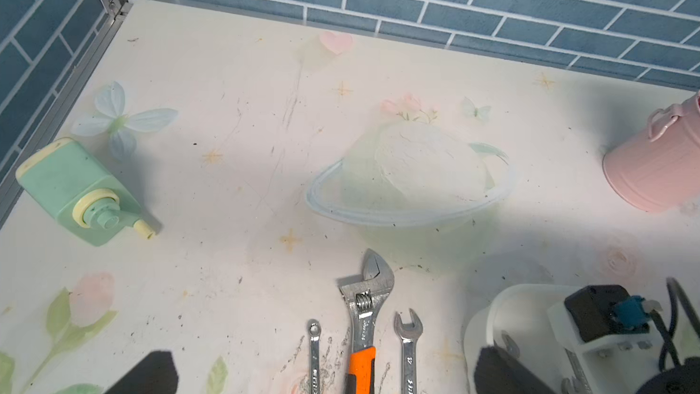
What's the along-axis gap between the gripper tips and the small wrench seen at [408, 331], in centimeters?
14.8cm.

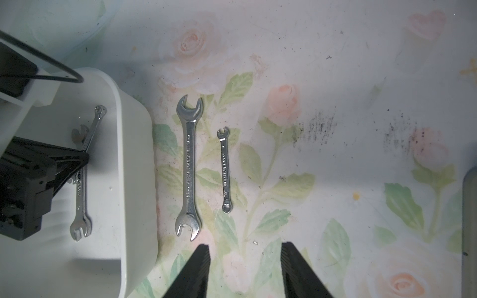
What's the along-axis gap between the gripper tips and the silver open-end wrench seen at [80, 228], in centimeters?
10.2cm.

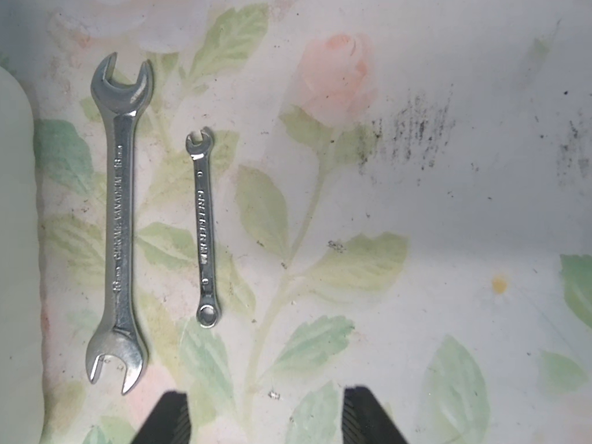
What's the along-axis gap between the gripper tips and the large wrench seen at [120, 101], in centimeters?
15.4cm.

